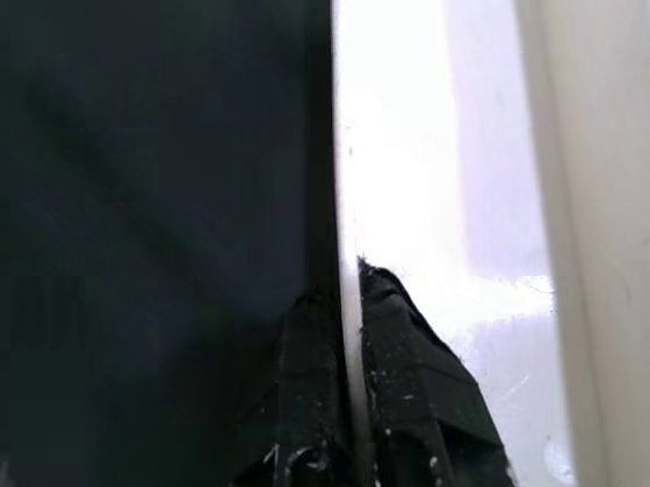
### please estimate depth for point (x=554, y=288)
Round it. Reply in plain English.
Along the camera's viewing axis, point (x=554, y=288) is 13 centimeters out.

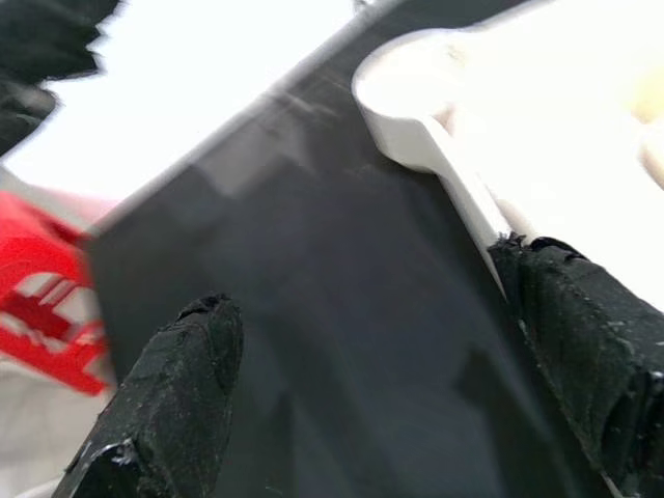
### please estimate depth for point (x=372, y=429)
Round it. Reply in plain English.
Along the camera's viewing axis, point (x=372, y=429) is 15 centimeters out.

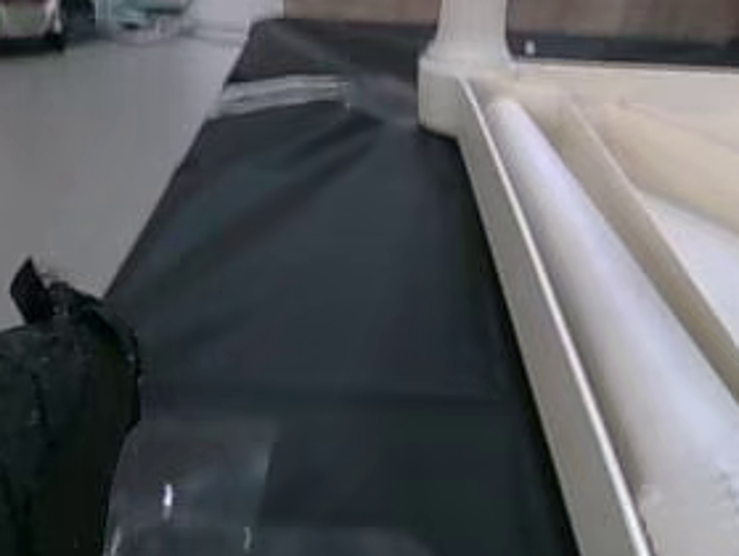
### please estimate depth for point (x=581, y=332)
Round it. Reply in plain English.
Along the camera's viewing axis, point (x=581, y=332) is 33 centimeters out.

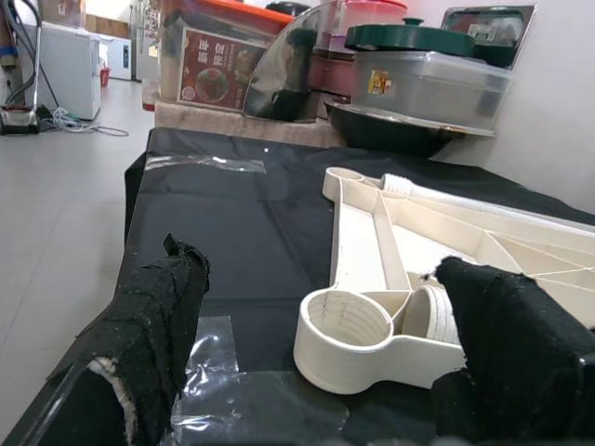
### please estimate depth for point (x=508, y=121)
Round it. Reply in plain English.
Along the camera's viewing axis, point (x=508, y=121) is 92 centimeters out.

